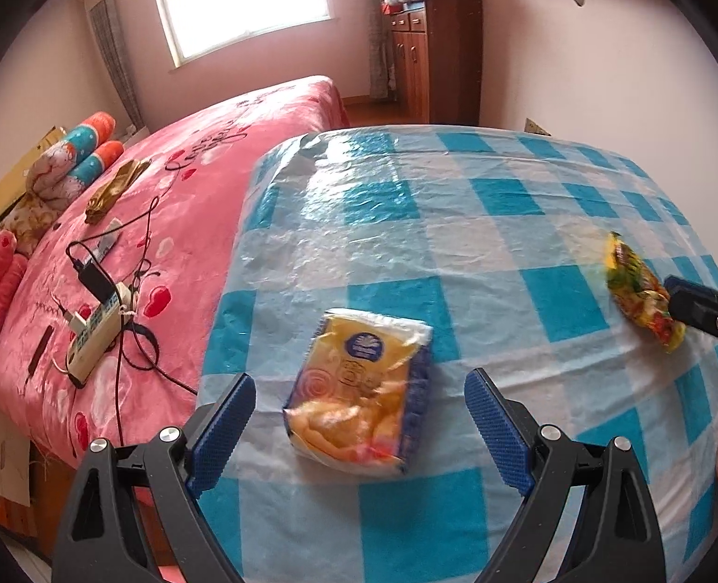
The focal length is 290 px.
[request] Depth to the pink bed at (139, 227), please.
[reply] 0.483 m
[request] How far away from the viewer does the wooden cabinet at (431, 63) sit?
[reply] 1.050 m
[request] What's the straight distance from the wooden cabinet at (431, 63) over to pixel (175, 261)?
[reply] 1.433 m
[request] distance from camera to the blue checked cloth at (480, 212)?
[reply] 0.205 m
[request] How far is the pink bed at (139, 227) from the blue checked cloth at (480, 212)?
[reply] 0.648 m
